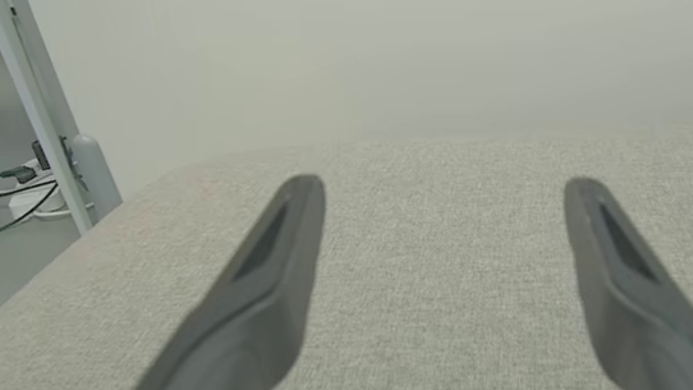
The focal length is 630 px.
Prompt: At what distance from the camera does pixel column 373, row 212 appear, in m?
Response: 0.39 metres from the camera.

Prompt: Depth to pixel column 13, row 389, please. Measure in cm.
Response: I'd say 34 centimetres.

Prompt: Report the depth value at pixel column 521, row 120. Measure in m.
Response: It's 0.76 metres away.

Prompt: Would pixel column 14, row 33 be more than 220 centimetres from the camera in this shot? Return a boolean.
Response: False

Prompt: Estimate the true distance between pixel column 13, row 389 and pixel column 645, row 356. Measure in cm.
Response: 34 centimetres or so.

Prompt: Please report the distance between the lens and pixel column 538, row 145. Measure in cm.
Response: Estimated at 43 centimetres.

